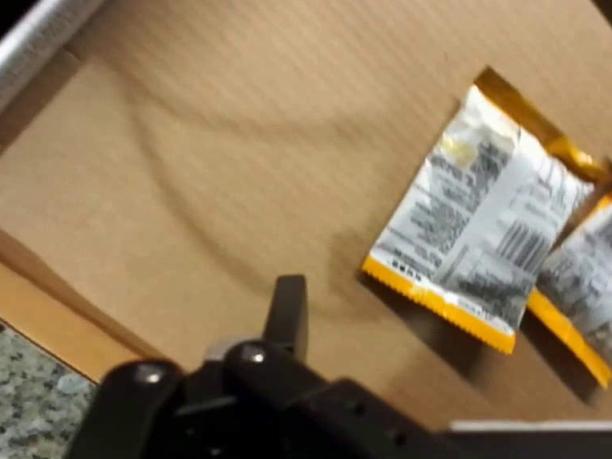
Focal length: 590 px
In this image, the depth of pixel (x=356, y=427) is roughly 3 inches.
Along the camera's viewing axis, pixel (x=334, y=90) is 11 inches out.
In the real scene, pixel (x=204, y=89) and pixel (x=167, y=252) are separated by 3 inches, point to point.
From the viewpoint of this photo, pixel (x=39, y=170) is 10 inches away.
